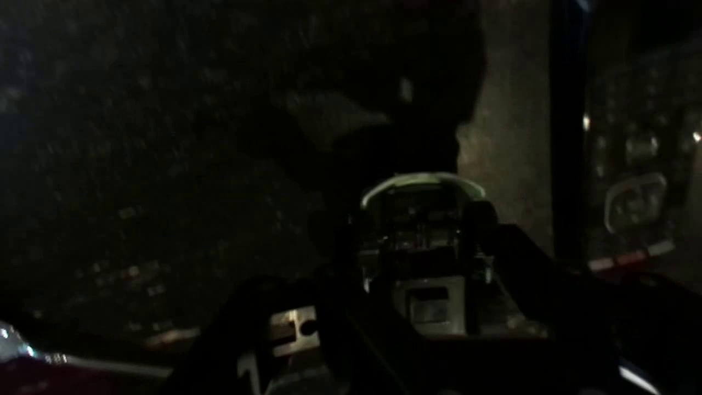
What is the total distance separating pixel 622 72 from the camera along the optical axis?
0.15 m

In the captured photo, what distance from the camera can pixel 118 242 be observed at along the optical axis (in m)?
0.20

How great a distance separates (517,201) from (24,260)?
0.814 feet

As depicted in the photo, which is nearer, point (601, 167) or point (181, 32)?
point (181, 32)

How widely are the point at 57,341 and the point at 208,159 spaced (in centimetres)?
15.2

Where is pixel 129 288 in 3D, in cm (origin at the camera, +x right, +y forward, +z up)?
(-12.0, 21.4, -4.7)

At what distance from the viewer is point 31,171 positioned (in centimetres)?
17.5

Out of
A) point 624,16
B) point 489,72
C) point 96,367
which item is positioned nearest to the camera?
point 624,16

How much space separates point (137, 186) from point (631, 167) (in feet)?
0.72

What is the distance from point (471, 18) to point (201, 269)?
17.4cm

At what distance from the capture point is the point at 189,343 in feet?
0.79

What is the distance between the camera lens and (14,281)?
0.20 metres

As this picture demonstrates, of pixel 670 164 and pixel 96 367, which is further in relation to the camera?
pixel 96 367

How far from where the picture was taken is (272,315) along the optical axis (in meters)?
0.10

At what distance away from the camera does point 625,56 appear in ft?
0.49

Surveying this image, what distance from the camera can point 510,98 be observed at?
0.18 metres

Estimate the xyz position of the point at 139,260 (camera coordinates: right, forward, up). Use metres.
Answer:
(-0.109, 0.205, -0.031)

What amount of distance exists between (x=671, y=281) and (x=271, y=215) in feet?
0.51

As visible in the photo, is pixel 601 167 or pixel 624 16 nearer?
pixel 624 16

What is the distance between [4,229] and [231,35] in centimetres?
14.4

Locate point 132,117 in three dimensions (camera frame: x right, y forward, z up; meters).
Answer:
(-0.091, 0.166, 0.034)

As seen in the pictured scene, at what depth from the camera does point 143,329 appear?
0.759 ft

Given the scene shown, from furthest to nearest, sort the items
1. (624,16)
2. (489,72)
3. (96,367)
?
(96,367) → (489,72) → (624,16)
